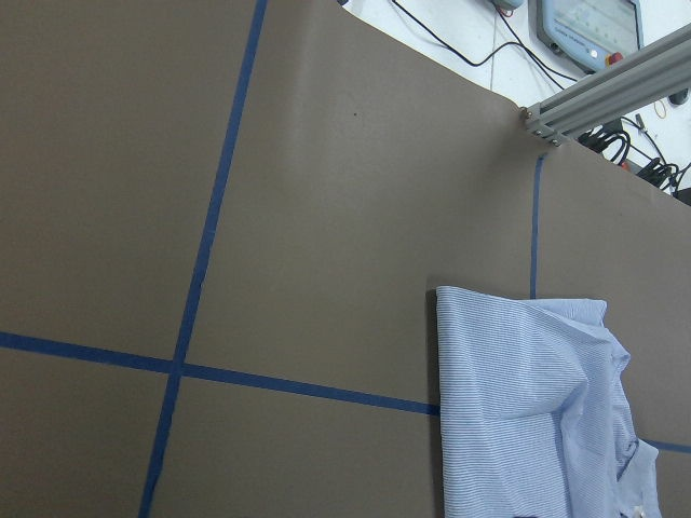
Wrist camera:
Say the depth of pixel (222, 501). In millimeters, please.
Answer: Roughly 388 millimeters from the viewpoint.
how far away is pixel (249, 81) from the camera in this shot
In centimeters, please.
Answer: 47.7 centimeters or so.
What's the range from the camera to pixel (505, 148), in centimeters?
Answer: Roughly 63.6 centimeters.
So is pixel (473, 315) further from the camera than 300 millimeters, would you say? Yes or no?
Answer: Yes
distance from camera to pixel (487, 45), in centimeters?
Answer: 83.1 centimeters, roughly.
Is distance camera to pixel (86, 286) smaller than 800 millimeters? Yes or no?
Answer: Yes
